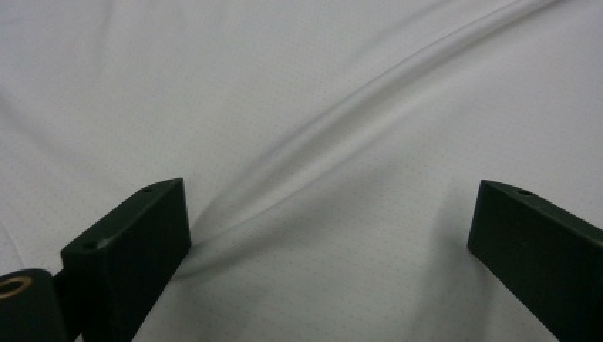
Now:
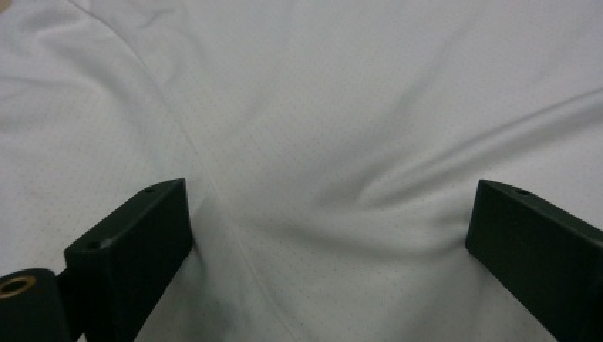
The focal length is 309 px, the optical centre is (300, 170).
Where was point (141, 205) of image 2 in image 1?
on the gripper
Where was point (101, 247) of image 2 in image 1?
on the gripper
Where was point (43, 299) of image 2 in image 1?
on the gripper
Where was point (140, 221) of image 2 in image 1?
on the gripper
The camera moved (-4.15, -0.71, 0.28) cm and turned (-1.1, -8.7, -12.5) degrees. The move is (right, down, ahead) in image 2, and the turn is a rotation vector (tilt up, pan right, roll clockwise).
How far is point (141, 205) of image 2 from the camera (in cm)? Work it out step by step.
Same point in image 1: it moves with the camera, so can't triangulate
Depth ≈ 7.5 cm
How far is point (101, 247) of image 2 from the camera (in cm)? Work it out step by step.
Same point in image 1: it moves with the camera, so can't triangulate
Depth ≈ 5.9 cm
